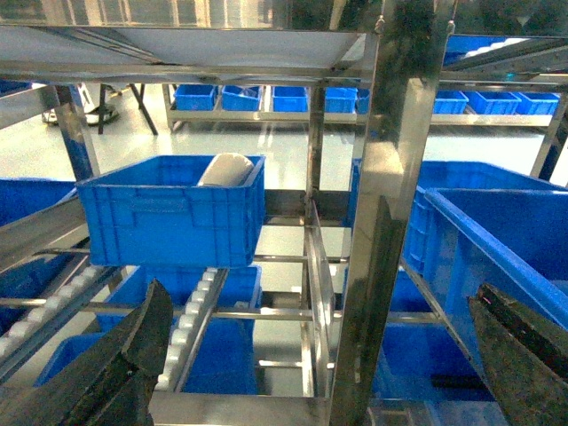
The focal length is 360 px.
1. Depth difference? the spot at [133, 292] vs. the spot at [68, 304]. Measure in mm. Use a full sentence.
The spot at [133, 292] is farther from the camera than the spot at [68, 304] by 518 mm.
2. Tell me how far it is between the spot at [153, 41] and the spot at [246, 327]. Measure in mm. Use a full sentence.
The Euclidean distance from the spot at [153, 41] to the spot at [246, 327] measures 766 mm.
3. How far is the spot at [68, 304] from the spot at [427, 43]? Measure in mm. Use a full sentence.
Going straight from the spot at [68, 304] to the spot at [427, 43] covers 649 mm.
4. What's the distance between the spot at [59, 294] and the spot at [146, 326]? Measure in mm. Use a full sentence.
Measured point to point, the spot at [59, 294] and the spot at [146, 326] are 649 mm apart.
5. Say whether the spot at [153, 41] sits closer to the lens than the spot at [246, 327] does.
Yes.
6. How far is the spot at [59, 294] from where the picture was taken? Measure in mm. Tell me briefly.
The scene depth at the spot at [59, 294] is 614 mm.
